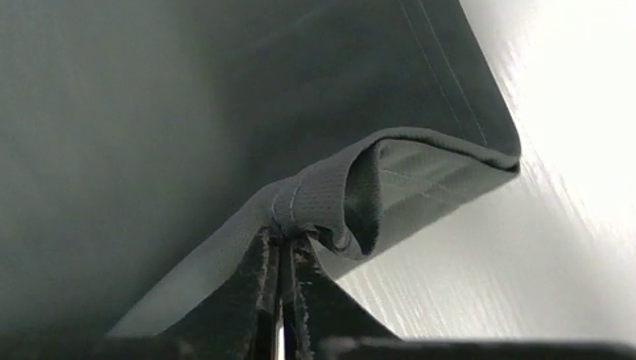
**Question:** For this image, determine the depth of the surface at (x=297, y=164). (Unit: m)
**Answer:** 0.24 metres

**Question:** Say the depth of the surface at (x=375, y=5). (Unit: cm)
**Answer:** 22 centimetres

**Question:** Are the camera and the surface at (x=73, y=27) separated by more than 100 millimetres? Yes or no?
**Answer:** Yes

